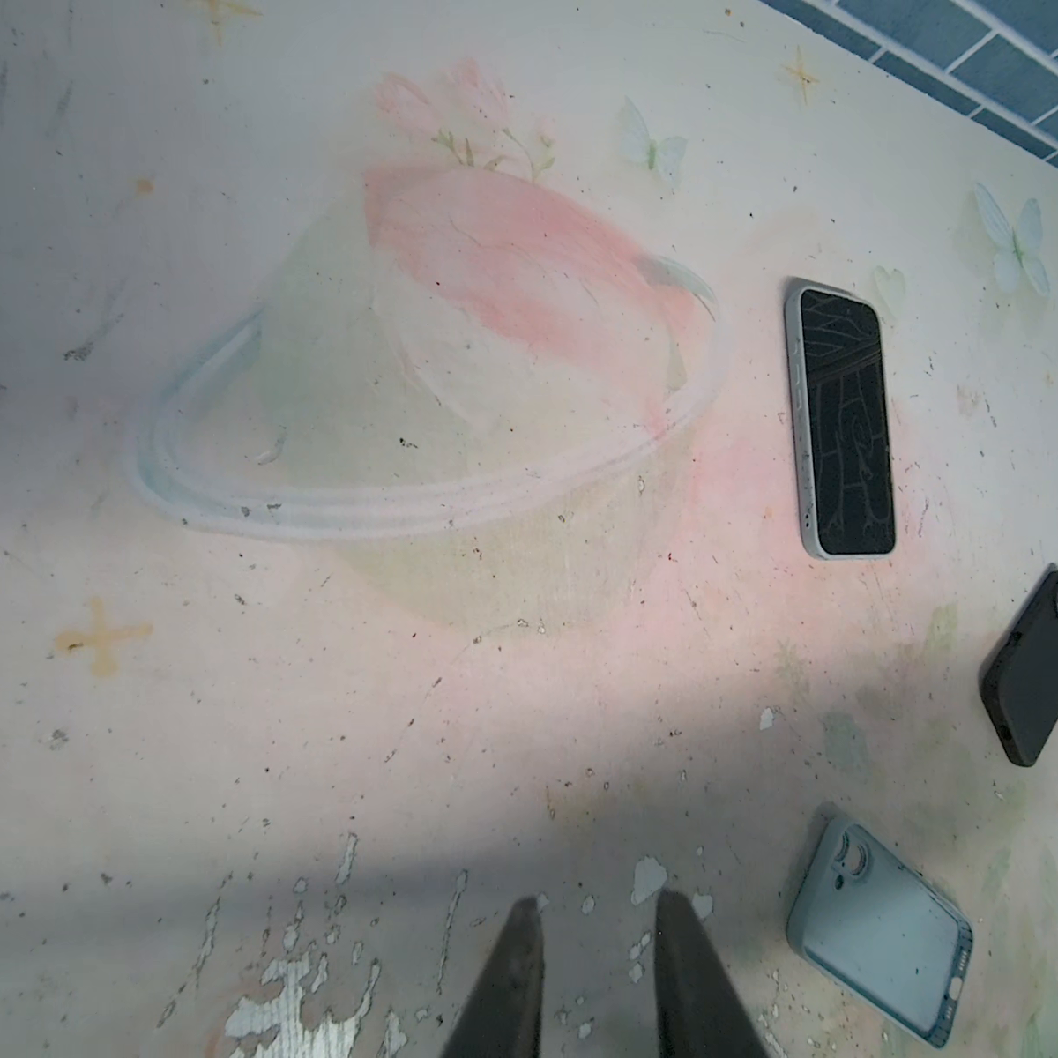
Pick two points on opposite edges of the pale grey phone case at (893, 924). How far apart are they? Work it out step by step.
Real size ≈ 8.0 cm
Endpoints: (849, 989), (923, 881)
Size in the image = √((923 - 849)² + (989 - 881)²) = 131 px
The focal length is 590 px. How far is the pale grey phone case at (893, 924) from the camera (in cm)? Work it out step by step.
Depth = focal length × real size / size in the image = 590 × 8.0 / 131 = 36.0 cm
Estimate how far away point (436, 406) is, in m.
0.25
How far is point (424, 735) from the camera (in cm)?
23.3
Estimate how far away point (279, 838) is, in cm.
20.7
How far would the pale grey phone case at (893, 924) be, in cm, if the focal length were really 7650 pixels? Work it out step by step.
Depth = focal length × real size / size in the image = 7650 × 8.0 / 131 = 467.2 cm
